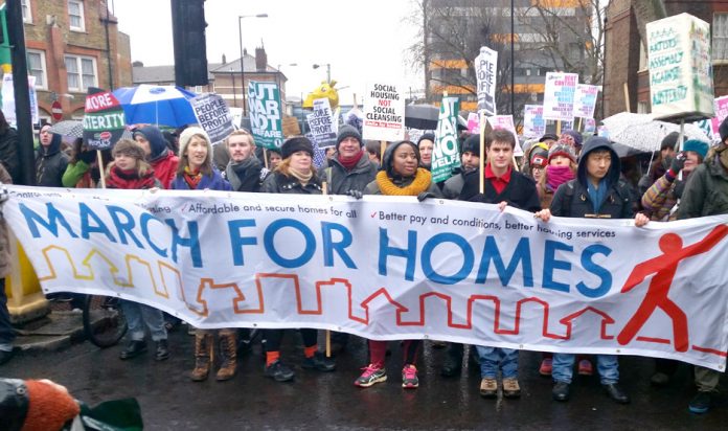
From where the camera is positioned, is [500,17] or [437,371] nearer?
[437,371]

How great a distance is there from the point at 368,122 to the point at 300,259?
1912mm

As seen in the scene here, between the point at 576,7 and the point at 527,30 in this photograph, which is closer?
the point at 576,7

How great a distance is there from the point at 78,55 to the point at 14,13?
108ft

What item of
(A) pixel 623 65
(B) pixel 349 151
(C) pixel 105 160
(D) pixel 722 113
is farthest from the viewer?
(A) pixel 623 65

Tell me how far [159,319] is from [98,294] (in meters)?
0.56

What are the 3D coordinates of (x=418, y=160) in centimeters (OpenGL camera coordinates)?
(43, 43, -507)

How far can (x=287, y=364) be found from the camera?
5445mm

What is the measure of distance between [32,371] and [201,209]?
1.99 meters

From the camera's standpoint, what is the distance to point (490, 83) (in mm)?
6016

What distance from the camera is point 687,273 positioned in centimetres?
445

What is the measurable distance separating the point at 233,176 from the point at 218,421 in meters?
2.45

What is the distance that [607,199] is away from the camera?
4.77m

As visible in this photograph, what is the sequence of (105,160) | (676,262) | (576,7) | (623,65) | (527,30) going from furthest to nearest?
(527,30), (576,7), (623,65), (105,160), (676,262)

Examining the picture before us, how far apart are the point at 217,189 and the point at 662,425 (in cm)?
378

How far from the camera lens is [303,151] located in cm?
524

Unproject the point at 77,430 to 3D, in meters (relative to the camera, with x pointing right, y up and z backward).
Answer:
(-0.86, -0.65, -1.95)

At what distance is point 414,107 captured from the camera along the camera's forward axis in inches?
546

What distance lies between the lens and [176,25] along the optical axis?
7516mm

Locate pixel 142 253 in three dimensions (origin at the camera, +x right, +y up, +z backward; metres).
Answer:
(-1.83, -0.32, -5.33)

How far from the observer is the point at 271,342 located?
5.16m

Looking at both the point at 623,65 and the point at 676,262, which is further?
the point at 623,65

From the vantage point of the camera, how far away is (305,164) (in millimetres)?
5246
